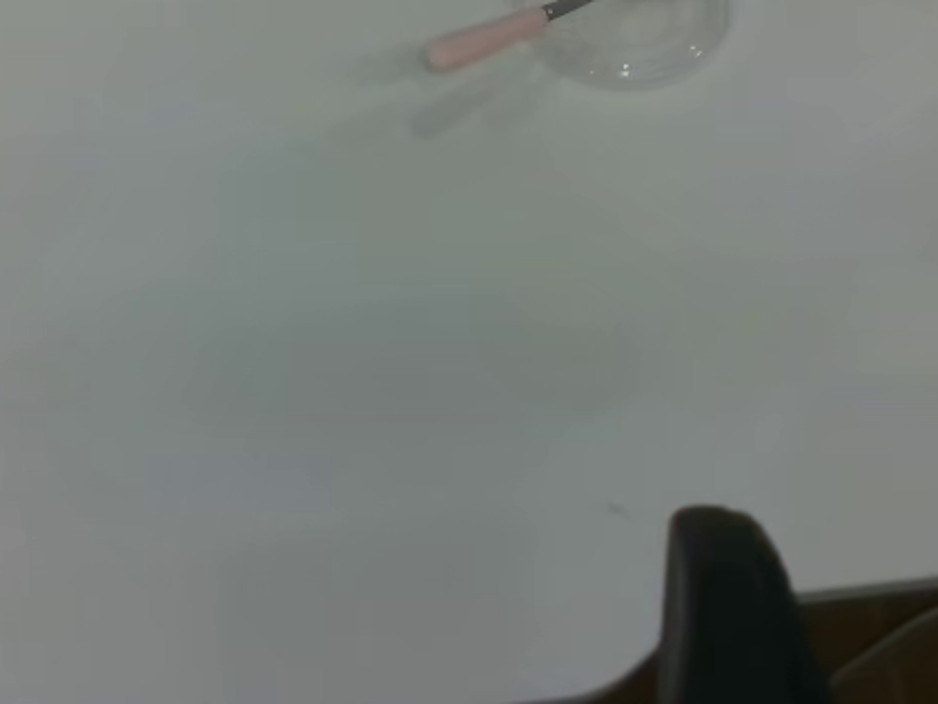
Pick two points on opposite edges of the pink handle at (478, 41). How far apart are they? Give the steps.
True size ≈ 5.3 cm
Edges: (426, 62), (544, 15)
Apparent size = √((544 − 426)² + (62 − 15)²) = 127 px
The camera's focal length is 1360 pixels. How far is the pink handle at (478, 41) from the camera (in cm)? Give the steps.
Depth = focal length × true size ÷ apparent size = 1360 × 5.3 ÷ 127 = 56.8 cm
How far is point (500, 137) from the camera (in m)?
0.540
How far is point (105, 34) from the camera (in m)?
0.562
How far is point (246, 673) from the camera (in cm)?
45.5
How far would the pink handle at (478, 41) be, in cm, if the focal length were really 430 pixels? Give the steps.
Depth = focal length × true size ÷ apparent size = 430 × 5.3 ÷ 127 = 17.9 cm
